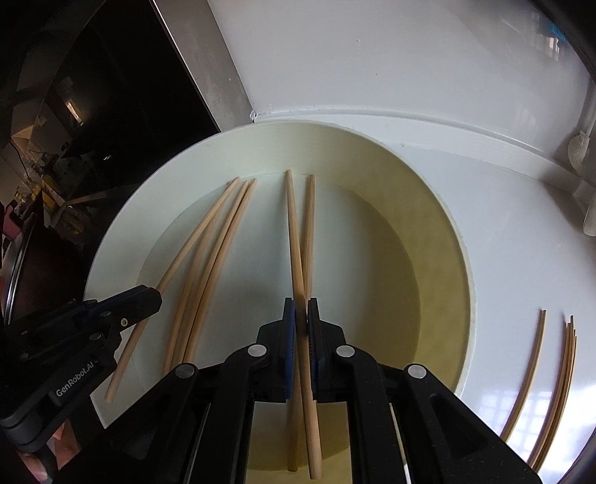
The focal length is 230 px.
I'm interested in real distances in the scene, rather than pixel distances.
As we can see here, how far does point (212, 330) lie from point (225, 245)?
0.071m

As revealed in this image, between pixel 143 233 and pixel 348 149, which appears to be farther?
pixel 143 233

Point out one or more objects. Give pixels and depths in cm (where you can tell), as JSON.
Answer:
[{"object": "chopstick", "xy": [294, 231], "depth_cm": 17.0}, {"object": "tray", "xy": [123, 231], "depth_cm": 17.9}, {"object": "white counter", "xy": [522, 242]}]

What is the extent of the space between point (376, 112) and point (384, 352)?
251 mm

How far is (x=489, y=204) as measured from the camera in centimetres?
18.1

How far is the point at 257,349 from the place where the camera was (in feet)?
0.249

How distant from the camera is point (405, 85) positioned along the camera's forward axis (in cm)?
18.1

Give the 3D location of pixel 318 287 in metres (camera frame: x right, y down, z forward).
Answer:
(0.014, 0.024, 0.159)

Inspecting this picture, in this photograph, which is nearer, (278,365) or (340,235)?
(278,365)

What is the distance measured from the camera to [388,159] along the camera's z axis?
0.132m

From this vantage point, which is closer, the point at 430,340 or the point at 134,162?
the point at 430,340

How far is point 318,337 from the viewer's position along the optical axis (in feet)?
0.286

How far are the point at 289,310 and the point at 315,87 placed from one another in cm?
24.6

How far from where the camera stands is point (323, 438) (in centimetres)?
10.5

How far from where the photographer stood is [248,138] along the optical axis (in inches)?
7.31

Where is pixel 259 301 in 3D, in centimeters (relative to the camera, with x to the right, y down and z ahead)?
(-2.8, 3.5, 16.3)

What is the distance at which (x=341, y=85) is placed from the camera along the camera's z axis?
0.675 ft

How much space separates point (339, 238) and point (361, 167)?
0.188 feet
